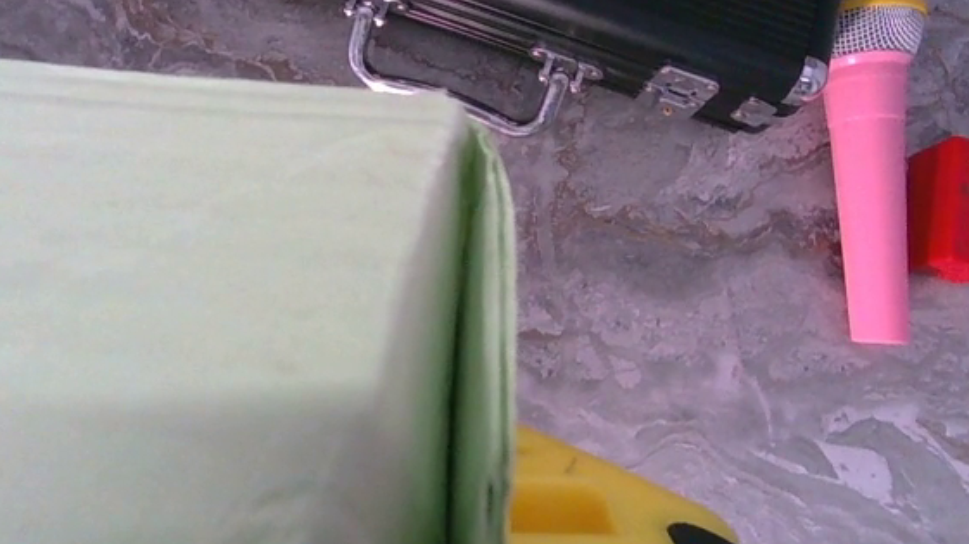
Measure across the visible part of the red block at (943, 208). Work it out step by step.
Actual size ≈ 6.3 cm
Opposite edges: (943, 142), (943, 278)
Apparent size = 278 - 142 = 136 px
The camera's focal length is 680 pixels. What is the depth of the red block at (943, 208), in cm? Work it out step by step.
Depth = focal length · actual size / apparent size = 680 · 6.3 / 136 = 31.5 cm
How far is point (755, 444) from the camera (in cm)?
29.6
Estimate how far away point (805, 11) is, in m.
0.280
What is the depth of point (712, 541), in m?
0.061
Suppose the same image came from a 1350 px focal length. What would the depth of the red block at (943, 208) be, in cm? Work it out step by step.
Depth = focal length · actual size / apparent size = 1350 · 6.3 / 136 = 62.5 cm
